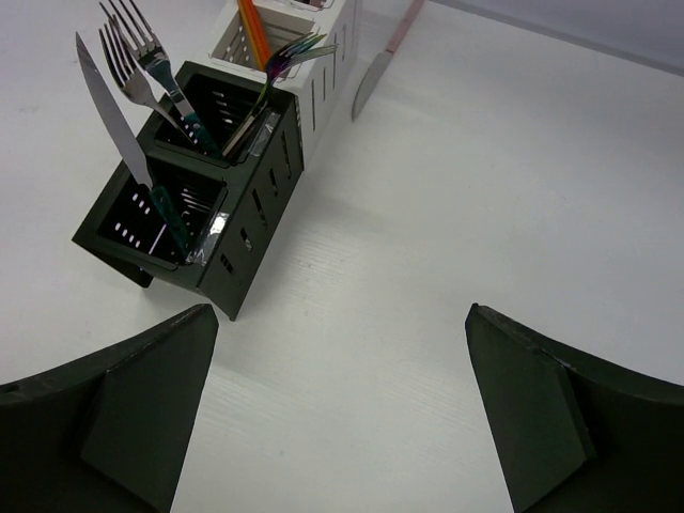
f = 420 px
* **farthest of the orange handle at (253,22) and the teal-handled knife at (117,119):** The orange handle
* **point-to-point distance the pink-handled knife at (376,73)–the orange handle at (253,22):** 18.8cm
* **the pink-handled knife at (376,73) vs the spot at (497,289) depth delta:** 9.7cm
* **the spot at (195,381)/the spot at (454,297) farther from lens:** The spot at (454,297)
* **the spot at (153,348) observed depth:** 10.2cm
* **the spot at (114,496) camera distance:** 8.5cm
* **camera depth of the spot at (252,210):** 36.2cm
